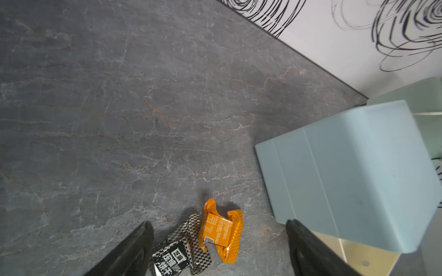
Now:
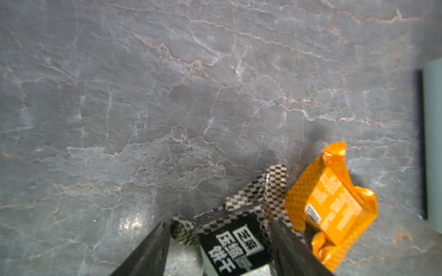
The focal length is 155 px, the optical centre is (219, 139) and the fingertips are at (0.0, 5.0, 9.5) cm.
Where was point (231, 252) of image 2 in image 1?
[170, 263]
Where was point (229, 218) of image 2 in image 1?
[169, 246]
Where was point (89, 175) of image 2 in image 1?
[85, 243]
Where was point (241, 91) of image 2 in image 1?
[170, 176]
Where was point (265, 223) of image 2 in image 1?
[187, 245]
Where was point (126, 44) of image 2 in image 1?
[106, 166]
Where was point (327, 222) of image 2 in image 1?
[217, 239]
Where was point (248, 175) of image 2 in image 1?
[179, 218]
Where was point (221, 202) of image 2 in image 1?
[165, 238]
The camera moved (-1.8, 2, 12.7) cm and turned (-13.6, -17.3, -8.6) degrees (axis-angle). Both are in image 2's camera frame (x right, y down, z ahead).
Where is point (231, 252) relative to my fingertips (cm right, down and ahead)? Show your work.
Match in image 1: (170, 263)
Lens distortion: small, but non-square pixels can throw off triangulation
Depth by eye ≈ 8.6 cm
Right of the camera ≈ 0.7 cm
Down from the camera ≈ 5.9 cm
Offset = (right, down, depth) - fingertips = (0.7, 5.9, 8.6) - (0.0, 5.0, 9.5) = (0.7, 0.9, -0.9) cm
Between the fingers? yes
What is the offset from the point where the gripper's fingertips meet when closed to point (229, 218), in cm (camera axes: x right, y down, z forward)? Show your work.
Match in image 1: (169, 246)
Lens distortion: small, but non-square pixels can throw off triangulation
Depth by eye ≈ 9.0 cm
Right of the camera ≈ 0.6 cm
Down from the camera ≈ 4.4 cm
Offset = (right, down, depth) - fingertips = (0.6, 4.4, 9.0) - (0.0, 5.0, 9.5) = (0.6, -0.6, -0.5) cm
Between the fingers? yes
